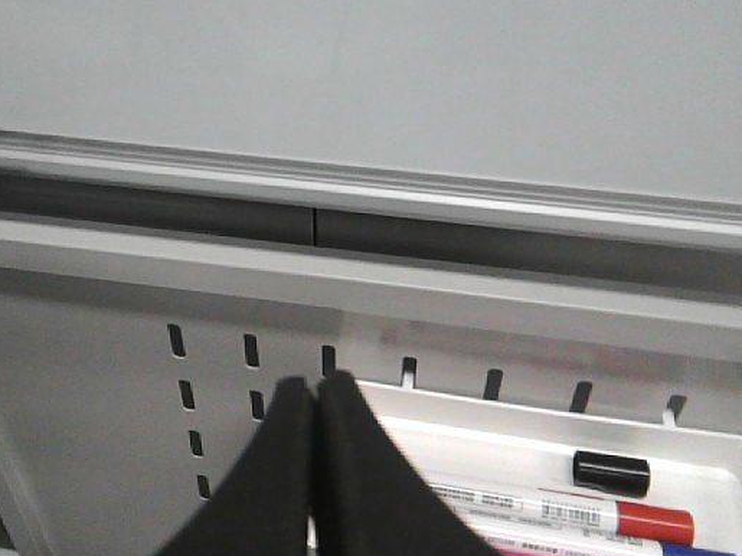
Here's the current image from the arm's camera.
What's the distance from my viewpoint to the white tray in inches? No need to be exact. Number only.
13

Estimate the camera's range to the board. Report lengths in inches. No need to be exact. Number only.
9

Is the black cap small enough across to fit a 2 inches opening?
yes

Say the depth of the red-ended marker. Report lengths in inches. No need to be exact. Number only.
12

